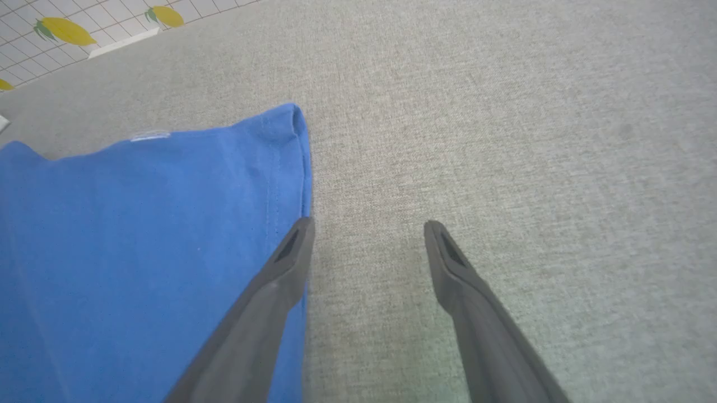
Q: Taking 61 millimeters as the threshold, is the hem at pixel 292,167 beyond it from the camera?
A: yes
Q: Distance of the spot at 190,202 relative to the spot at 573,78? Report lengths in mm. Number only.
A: 200
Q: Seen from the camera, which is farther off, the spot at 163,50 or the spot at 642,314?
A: spot at 163,50
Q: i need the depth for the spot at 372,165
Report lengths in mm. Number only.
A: 130
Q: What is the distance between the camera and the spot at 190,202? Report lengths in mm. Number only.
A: 136
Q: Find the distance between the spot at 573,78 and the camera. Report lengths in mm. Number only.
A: 134
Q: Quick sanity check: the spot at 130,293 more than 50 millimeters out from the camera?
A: yes
